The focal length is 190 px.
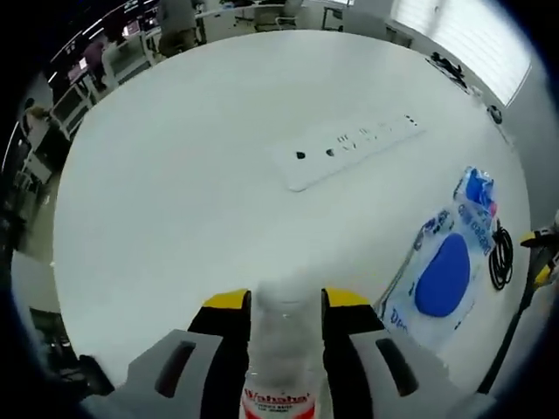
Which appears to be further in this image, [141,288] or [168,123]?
[168,123]

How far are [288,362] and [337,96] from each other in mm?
341

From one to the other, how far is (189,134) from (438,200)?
33.4 cm

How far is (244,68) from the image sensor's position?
27.6 centimetres

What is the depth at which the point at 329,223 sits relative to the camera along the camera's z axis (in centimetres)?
16.3

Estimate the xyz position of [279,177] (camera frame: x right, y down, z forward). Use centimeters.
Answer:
(-0.7, -3.0, 18.0)

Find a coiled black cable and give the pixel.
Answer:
(500, 257)

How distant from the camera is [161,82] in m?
0.27

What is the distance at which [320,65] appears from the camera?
0.964 feet

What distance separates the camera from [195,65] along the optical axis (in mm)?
296

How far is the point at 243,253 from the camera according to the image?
0.15 metres

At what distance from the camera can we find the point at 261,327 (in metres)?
0.13

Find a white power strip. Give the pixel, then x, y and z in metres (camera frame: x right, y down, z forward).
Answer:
(349,148), at (0.075, -0.070, 0.200)

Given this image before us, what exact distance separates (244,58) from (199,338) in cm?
46.2

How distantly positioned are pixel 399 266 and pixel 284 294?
0.11 m

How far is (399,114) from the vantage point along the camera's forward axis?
24.4cm

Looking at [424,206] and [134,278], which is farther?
[424,206]

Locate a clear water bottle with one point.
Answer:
(281,367)

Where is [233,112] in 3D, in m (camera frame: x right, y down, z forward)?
(-0.070, -0.129, 0.218)

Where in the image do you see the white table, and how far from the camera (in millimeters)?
(175,201), 165 millimeters

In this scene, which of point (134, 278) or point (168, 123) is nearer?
point (134, 278)
